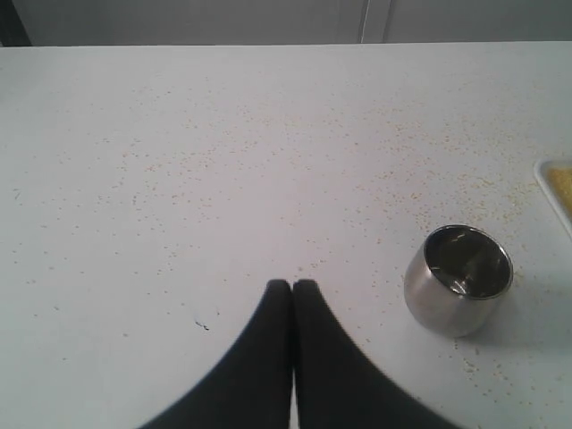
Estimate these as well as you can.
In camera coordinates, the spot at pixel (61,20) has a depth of 97.9 cm.
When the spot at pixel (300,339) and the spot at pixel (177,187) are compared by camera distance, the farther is the spot at pixel (177,187).
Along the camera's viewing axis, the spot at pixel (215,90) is 59.4 cm out.
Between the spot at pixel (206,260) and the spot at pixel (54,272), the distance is 13.7 cm.
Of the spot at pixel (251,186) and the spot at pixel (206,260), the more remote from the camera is the spot at pixel (251,186).
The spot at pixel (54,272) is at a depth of 40.5 cm.
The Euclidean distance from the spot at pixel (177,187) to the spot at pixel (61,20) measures 73.1 cm.
